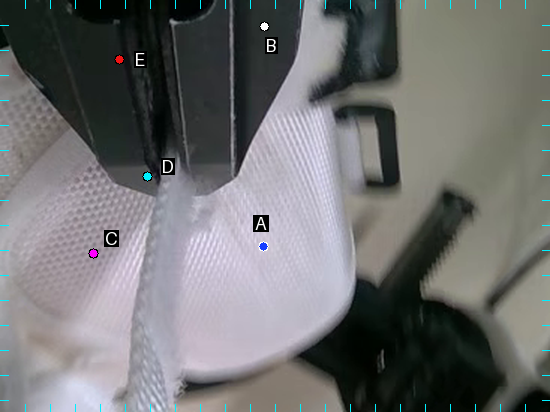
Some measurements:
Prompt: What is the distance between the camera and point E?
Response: The depth is 6 cm.

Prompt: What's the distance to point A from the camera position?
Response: Looks like 14 cm.

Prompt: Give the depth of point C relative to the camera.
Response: Looks like 11 cm.

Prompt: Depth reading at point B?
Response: Roughly 6 cm from the viewpoint.

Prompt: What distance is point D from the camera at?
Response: About 8 cm from the camera.

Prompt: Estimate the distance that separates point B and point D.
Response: About 3 cm.

